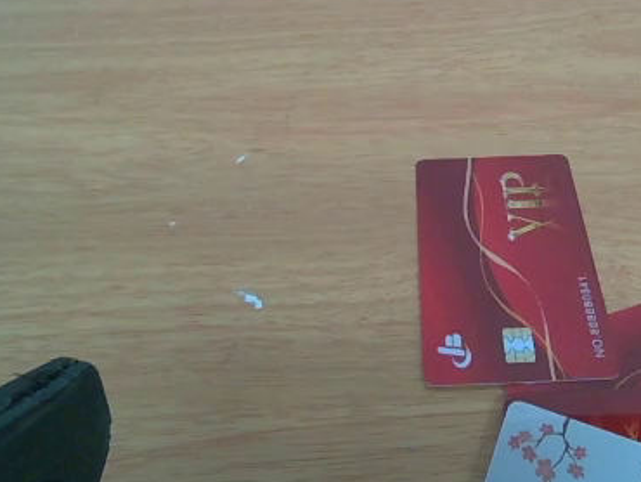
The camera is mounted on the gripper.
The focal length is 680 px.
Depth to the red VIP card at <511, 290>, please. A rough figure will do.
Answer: around 20 cm
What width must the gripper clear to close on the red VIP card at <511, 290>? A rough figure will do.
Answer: around 5 cm
